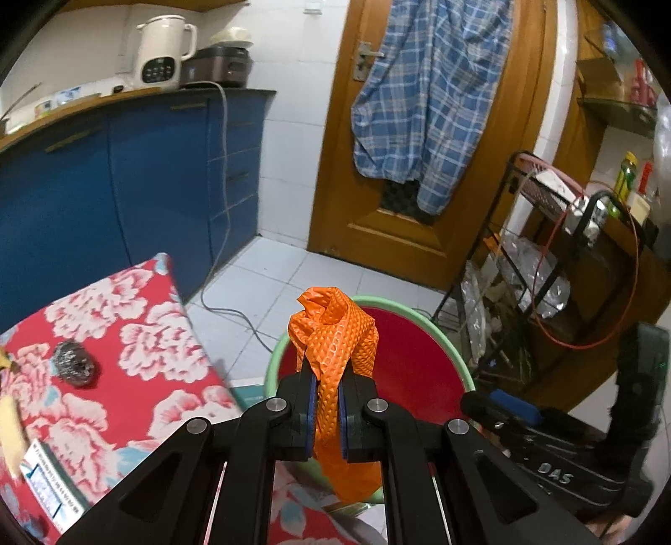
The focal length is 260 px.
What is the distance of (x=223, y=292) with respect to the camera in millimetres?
1023

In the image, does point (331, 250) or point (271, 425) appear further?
point (331, 250)

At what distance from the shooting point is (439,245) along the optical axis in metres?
1.106

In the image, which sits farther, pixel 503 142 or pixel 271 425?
pixel 503 142

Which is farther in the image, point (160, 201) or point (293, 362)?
point (160, 201)

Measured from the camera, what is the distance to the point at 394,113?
0.810 metres

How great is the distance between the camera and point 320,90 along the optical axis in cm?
84.7

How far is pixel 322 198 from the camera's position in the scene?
112.7cm

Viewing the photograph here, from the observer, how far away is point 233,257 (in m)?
1.187

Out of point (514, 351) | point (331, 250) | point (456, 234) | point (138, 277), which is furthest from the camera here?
point (331, 250)

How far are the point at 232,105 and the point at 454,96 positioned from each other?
0.819 m

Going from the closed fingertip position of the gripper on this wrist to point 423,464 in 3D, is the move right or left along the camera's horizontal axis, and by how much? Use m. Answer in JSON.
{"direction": "right", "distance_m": 0.025}

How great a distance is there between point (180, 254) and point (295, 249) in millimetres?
650

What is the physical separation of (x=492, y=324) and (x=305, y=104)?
1.100m

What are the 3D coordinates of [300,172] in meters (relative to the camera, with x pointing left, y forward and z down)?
(0.138, 1.109, -0.527)

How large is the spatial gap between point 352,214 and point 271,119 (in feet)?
1.933

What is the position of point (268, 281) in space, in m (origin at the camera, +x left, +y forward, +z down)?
(0.272, 1.122, -0.021)

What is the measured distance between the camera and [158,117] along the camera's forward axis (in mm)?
465

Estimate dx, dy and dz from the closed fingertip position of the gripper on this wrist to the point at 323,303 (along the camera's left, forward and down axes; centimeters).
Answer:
(0.3, 0.8, -2.6)

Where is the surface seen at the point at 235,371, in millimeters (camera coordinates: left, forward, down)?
(311, 780, 277)

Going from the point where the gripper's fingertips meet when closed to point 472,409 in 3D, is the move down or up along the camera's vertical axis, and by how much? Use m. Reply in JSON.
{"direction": "down", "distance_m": 0.049}

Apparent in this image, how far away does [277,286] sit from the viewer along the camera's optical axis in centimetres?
111.2

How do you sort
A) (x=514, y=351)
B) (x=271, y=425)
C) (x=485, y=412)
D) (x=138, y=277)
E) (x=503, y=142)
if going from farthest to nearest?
1. (x=503, y=142)
2. (x=514, y=351)
3. (x=138, y=277)
4. (x=485, y=412)
5. (x=271, y=425)

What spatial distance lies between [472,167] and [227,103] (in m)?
0.961

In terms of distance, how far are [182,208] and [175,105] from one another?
347 mm

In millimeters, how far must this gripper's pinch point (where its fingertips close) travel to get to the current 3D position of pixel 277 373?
128

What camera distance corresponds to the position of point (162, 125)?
1.622 ft
